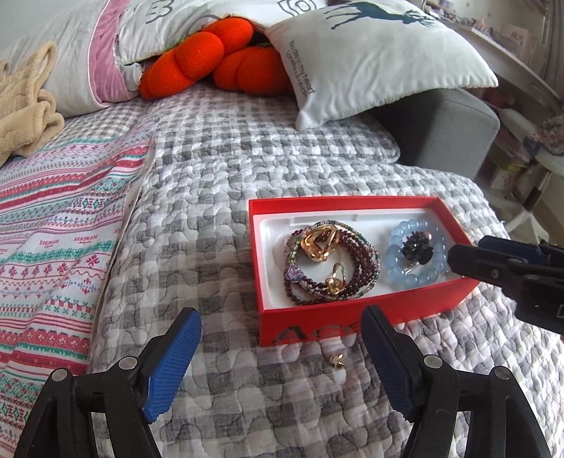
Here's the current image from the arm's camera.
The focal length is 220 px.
Input: In this picture, how far from the camera is point (215, 348)? Use inches.
Output: 6.6 inches.
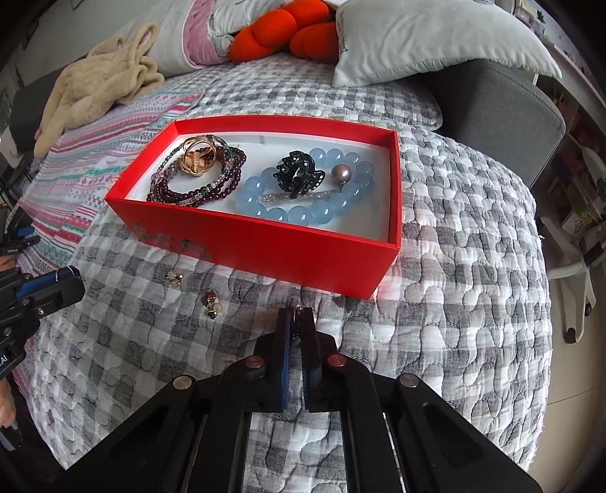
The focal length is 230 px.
Input: In this picture, how far from the camera is point (379, 273)? Use inches.
Output: 4.0 inches.
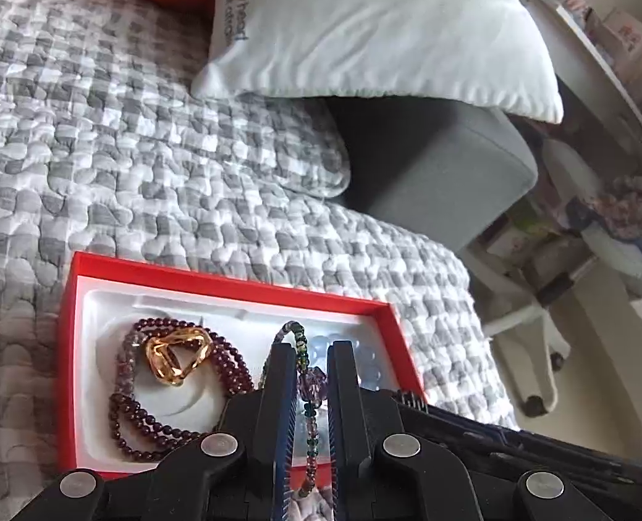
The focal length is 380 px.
Input: In this picture, how far from the camera is point (446, 4)? Use inches.
Output: 15.9 inches.
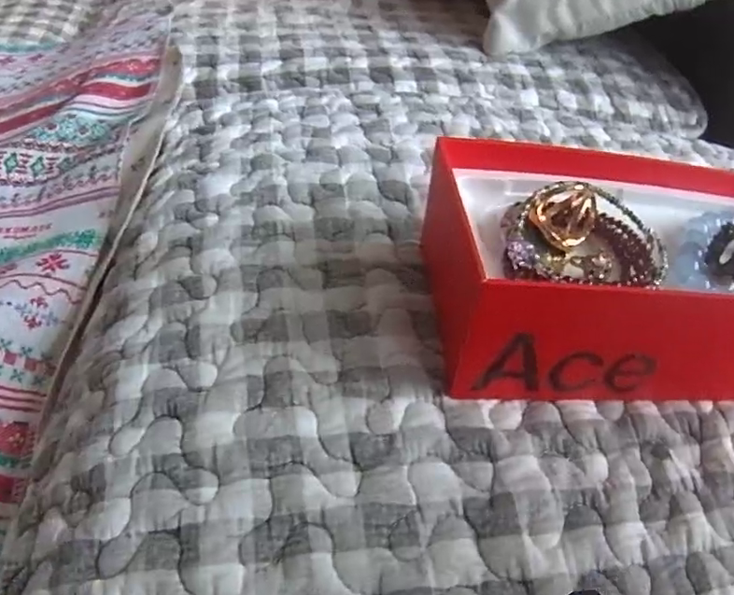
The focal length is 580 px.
Input: In this picture, how far from the camera is point (708, 112)? Use inches.
Output: 20.9 inches.
